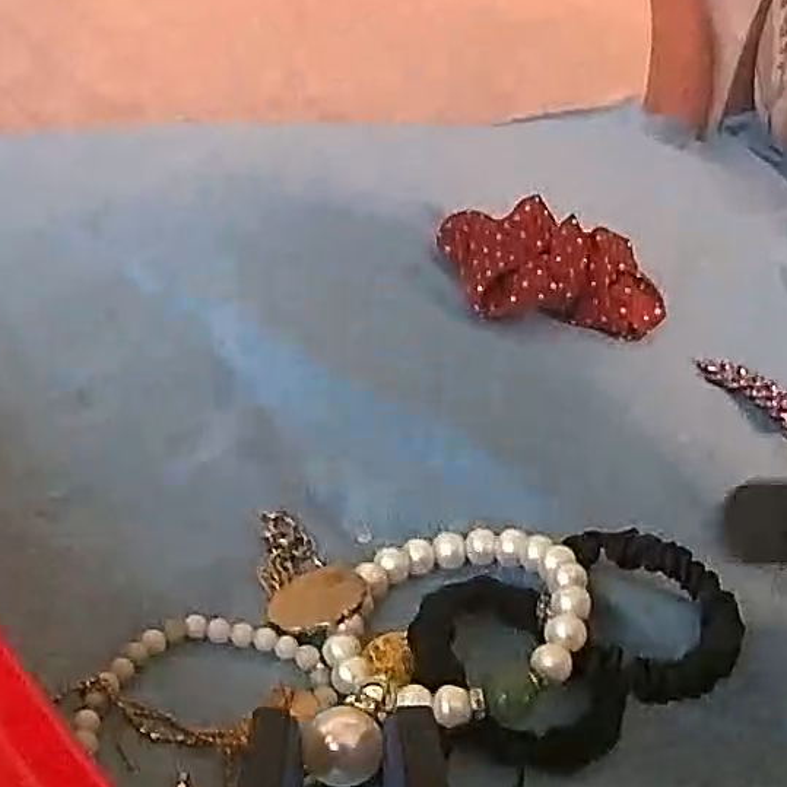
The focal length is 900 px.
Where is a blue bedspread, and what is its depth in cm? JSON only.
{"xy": [88, 288], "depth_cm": 33.8}
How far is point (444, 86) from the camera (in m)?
0.613
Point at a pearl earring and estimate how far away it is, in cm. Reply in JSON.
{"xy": [346, 745], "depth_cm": 12.9}
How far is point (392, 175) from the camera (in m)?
0.483
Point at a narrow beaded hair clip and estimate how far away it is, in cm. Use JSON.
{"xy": [761, 397], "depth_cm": 34.4}
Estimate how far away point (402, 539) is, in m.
0.254
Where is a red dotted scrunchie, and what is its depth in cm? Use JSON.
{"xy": [548, 265], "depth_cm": 35.1}
